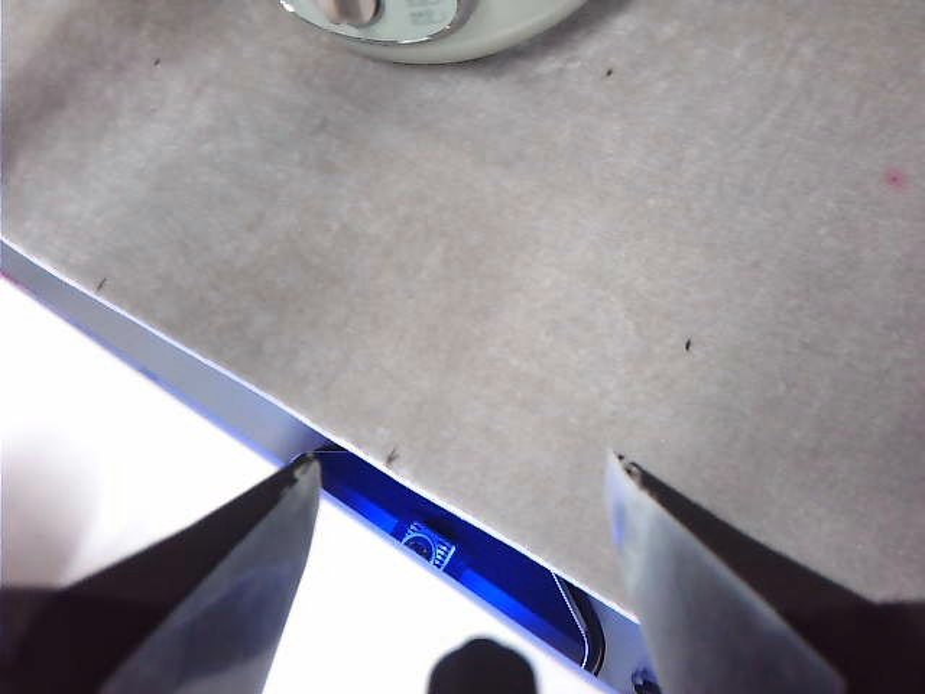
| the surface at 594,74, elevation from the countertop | 0.0 in. |
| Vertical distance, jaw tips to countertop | 7.8 in. |
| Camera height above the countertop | 13.1 in. |
